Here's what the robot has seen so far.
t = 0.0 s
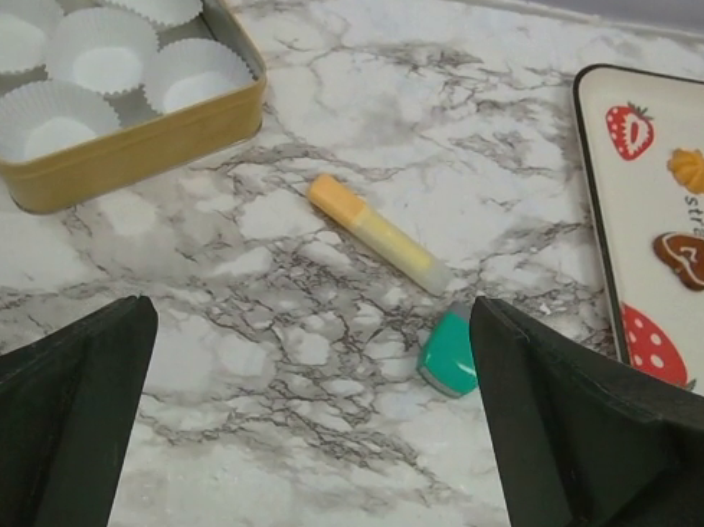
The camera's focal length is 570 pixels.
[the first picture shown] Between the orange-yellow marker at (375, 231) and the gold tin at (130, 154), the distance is 7 inches.
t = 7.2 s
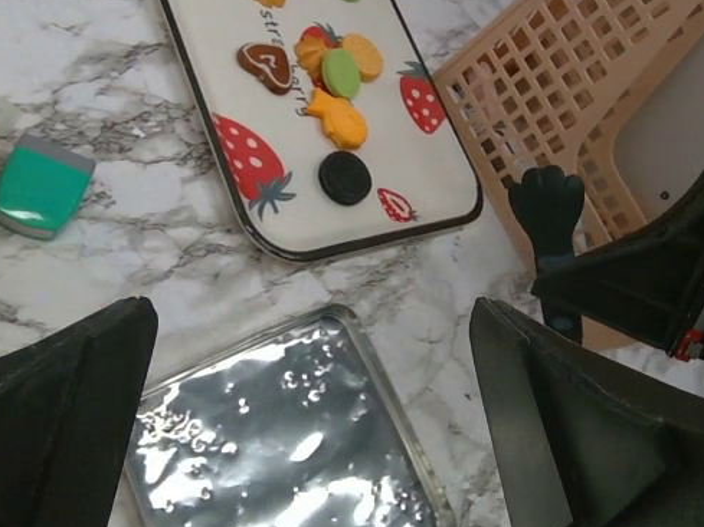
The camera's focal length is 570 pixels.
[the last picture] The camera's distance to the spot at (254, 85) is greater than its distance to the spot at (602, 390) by 14 inches.
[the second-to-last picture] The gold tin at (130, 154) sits 14 inches from the camera.
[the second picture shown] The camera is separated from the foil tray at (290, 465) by 14 inches.
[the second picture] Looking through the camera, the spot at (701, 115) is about 19 inches away.
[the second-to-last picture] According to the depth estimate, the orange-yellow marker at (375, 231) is 15 inches from the camera.
